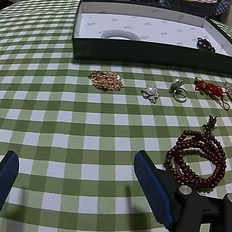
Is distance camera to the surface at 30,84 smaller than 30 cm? Yes
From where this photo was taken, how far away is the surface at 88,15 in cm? About 35.8 cm
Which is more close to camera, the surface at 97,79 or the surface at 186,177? The surface at 186,177
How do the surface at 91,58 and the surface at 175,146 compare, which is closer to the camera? The surface at 175,146
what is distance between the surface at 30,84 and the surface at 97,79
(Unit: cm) About 8.4 cm
